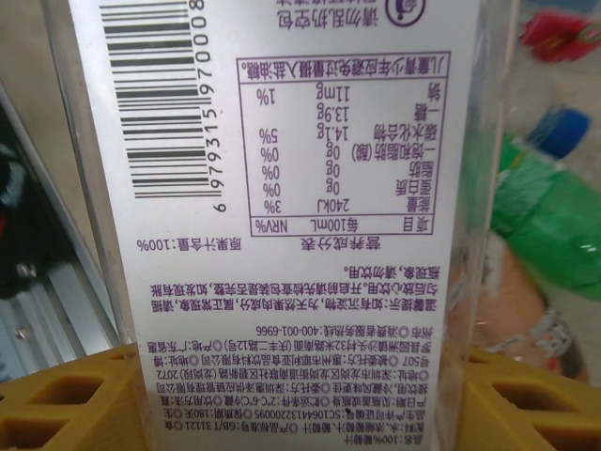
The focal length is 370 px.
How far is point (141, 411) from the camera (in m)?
0.071
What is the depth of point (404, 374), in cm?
6.4
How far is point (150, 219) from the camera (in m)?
0.058
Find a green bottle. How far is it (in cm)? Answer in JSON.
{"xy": [546, 211], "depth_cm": 20.6}
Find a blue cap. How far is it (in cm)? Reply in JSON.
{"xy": [562, 129], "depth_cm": 23.0}
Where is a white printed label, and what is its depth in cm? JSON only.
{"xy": [280, 136], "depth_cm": 5.4}
